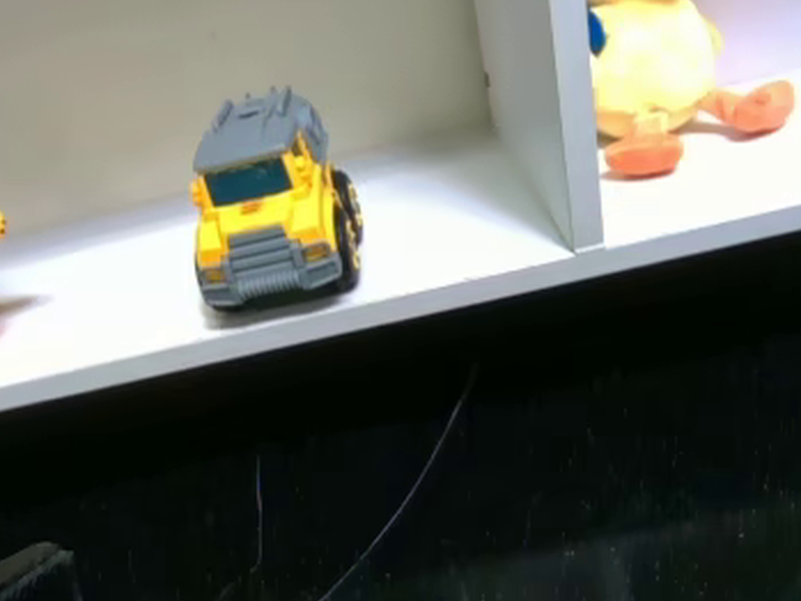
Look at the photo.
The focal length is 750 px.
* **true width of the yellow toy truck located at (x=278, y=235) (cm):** 6.8
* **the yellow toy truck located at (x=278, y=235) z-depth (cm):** 28.1
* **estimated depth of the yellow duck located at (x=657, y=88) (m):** 0.337
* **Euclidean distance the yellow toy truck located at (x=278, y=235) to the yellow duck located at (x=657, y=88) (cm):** 19.0
